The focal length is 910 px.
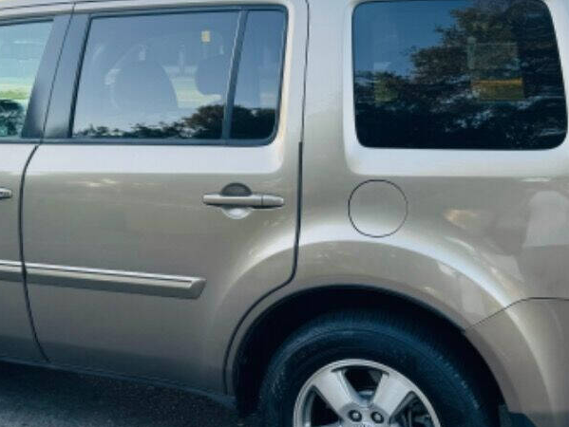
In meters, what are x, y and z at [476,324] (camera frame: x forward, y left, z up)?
(2.76, -0.57, -0.33)

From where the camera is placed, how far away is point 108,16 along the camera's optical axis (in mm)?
3407

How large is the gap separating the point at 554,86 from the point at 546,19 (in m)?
0.21

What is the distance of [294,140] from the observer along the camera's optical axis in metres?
2.96

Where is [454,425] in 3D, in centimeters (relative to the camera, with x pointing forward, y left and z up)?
(283, -52, -65)

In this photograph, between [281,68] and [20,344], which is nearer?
[281,68]

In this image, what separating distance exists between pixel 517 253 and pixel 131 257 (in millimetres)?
1337

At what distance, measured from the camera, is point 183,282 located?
3155 millimetres

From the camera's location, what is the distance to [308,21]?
3.01m

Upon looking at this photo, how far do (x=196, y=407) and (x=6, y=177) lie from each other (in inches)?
54.8

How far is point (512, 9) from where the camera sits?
2.79 m

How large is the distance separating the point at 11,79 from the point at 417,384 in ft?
6.57

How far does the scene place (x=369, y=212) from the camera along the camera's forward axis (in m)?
2.87

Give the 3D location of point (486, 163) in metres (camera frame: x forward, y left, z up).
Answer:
(2.74, -0.60, 0.15)

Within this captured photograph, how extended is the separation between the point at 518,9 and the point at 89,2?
1.62 metres

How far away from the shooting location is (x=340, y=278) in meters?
2.89

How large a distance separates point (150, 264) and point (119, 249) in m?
0.14

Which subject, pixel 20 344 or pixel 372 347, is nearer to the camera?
pixel 372 347

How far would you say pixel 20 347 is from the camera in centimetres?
360

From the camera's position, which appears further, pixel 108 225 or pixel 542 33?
pixel 108 225

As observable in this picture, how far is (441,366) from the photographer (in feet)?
9.26
